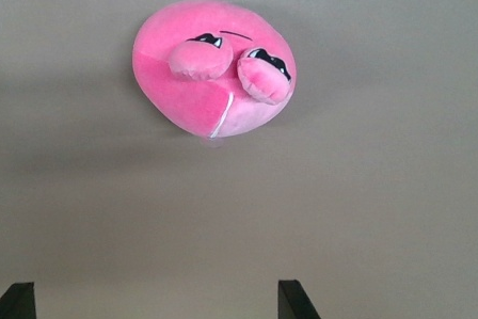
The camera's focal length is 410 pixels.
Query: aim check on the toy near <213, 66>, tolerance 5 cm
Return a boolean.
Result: false
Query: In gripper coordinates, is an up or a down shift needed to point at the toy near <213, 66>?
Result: up
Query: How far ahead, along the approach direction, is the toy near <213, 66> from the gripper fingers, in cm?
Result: 20.0 cm
